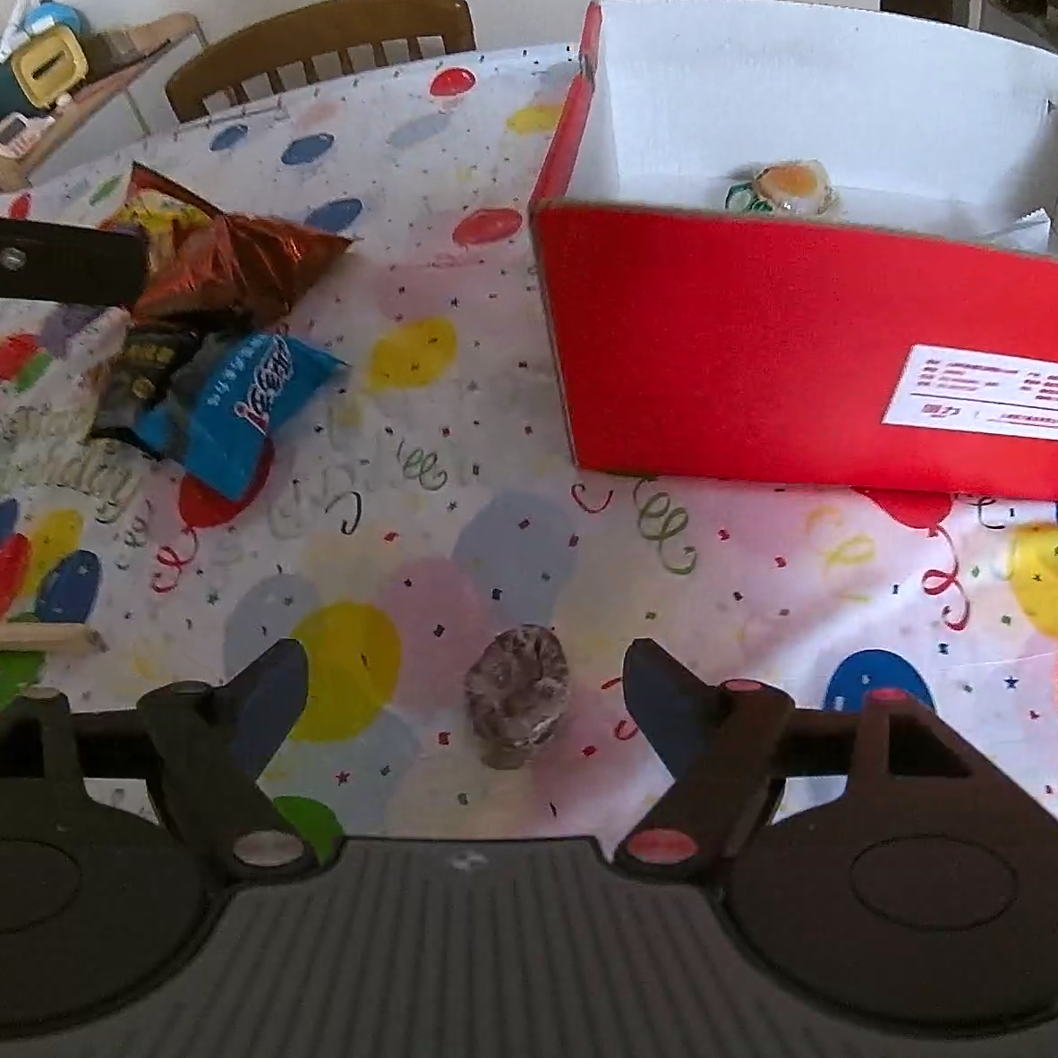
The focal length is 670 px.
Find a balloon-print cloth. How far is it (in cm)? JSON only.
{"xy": [421, 518], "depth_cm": 23.3}
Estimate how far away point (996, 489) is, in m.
0.177
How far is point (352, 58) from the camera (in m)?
0.782
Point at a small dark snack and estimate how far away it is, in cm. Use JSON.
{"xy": [516, 687], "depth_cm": 17.9}
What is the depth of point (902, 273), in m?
0.125
